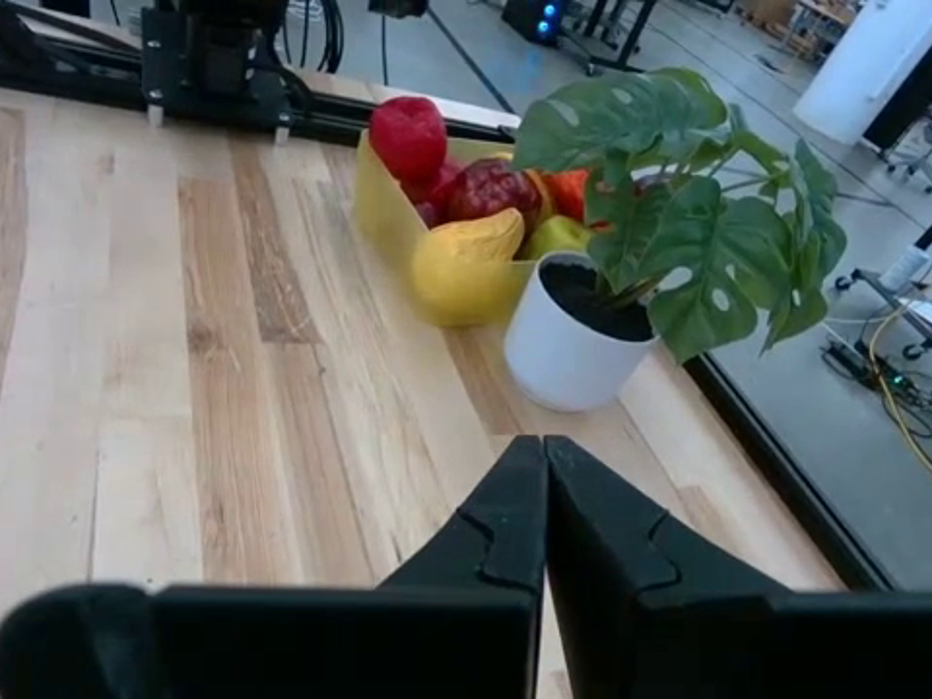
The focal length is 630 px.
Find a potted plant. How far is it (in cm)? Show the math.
Pixel: (711, 251)
Endpoints: (606, 77), (698, 355)
Size in pixels = sqrt((698 - 606)**2 + (355 - 77)**2) = 293 px
Actual size ~ 16.3 cm
Distance from the camera = focal length * actual size / size in pixels = 630 * 16.3 / 293 = 35.0 cm
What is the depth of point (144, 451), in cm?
32.1
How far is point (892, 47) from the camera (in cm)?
504.1
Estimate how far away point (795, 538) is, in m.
0.46
